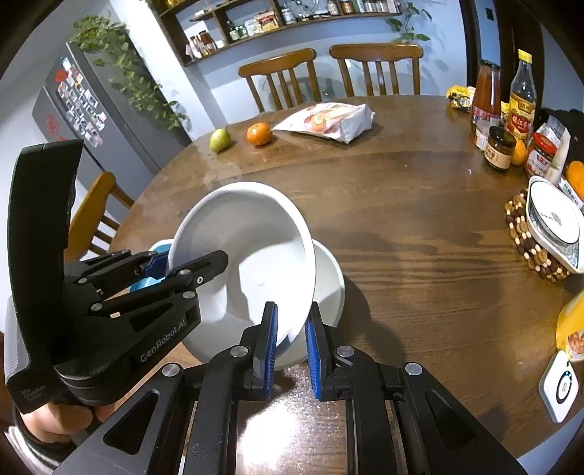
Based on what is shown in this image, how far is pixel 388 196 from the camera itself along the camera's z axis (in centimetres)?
30.2

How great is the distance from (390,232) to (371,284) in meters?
0.076

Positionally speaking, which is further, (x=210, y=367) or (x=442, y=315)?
(x=442, y=315)

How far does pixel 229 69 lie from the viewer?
107.5 centimetres

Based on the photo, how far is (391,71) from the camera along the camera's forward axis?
0.724 m

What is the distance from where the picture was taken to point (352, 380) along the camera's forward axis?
6.5cm

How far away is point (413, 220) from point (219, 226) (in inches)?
9.50

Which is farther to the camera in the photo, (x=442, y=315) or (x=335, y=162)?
(x=335, y=162)

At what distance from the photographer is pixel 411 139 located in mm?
362

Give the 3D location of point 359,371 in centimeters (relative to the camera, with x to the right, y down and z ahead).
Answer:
(2.4, 4.2, 6.7)

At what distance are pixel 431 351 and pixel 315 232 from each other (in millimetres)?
208

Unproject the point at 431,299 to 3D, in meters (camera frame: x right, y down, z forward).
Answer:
(0.154, 0.054, 0.206)

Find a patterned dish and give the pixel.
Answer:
(554, 223)

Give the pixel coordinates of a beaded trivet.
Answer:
(526,238)

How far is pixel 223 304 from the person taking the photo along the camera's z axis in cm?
17.5

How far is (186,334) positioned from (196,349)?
4.6 centimetres

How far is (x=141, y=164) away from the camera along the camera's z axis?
106.9 centimetres

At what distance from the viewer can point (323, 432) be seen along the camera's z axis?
0.541 feet

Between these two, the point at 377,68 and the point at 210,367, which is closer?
the point at 210,367
